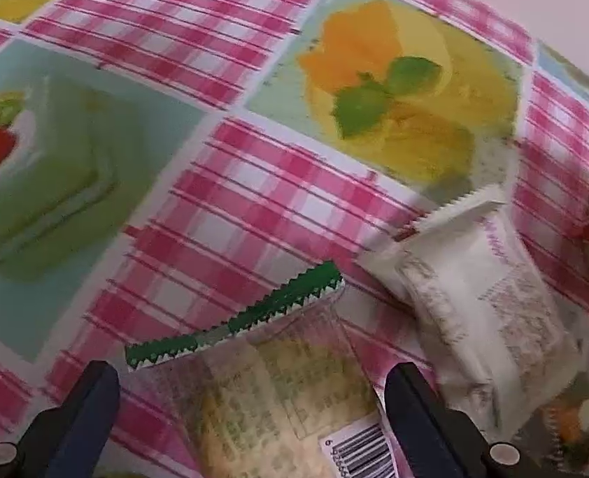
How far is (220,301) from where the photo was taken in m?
0.13

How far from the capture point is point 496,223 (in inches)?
5.57

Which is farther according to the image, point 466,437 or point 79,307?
point 79,307

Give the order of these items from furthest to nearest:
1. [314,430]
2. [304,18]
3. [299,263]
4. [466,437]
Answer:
[304,18] → [299,263] → [314,430] → [466,437]

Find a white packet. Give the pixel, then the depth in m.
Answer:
[482, 307], 0.128 m

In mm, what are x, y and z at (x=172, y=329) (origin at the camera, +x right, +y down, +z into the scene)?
(-37, 28, 125)

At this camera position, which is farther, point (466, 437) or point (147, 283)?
point (147, 283)

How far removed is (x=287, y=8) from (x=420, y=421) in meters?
0.19

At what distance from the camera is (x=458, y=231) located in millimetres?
140

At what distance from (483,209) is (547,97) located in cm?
11.5

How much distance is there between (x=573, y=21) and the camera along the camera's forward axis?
0.21 meters

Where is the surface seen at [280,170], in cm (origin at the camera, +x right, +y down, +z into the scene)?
(-0.5, -2.5, 15.7)

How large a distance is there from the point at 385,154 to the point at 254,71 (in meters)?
0.07

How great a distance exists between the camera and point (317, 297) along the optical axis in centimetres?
11.8

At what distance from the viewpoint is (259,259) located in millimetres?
141

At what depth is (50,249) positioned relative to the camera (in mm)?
127

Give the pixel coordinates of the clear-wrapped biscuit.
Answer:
(279,419)

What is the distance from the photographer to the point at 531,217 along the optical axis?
17.1cm
